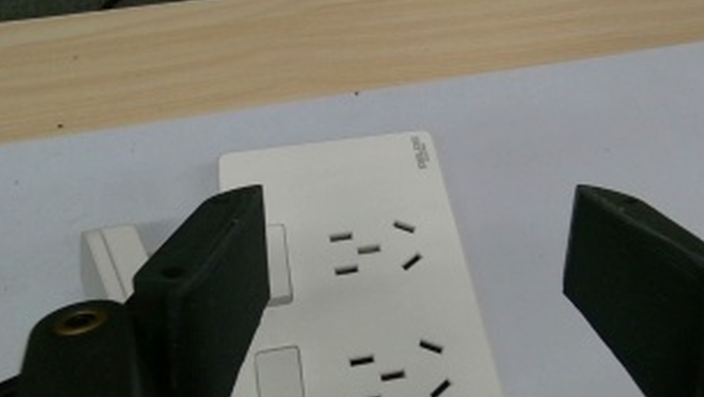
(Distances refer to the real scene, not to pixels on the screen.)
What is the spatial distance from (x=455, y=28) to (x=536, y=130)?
0.092 metres

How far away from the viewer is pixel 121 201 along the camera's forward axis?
0.213 metres

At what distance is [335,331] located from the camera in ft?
0.539

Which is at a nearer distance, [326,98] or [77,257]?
[77,257]

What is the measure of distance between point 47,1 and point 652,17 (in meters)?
1.251

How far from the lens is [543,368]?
18.1 cm

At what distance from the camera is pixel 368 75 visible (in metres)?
0.274

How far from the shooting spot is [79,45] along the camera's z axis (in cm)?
28.1

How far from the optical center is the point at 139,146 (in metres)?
0.226

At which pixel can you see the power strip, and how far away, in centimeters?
(379, 321), 16.6 centimeters

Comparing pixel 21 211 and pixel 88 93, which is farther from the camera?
pixel 88 93

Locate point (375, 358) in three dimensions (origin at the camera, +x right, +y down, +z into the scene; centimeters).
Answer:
(0.8, 5.2, 16.0)

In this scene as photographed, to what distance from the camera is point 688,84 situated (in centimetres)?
24.5

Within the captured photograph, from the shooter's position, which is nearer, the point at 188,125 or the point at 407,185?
the point at 407,185

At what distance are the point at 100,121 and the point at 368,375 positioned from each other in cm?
18.9

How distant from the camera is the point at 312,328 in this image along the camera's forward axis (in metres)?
0.165

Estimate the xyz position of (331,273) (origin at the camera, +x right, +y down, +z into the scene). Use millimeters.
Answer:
(-7, 26, 174)

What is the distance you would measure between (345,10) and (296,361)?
211 mm
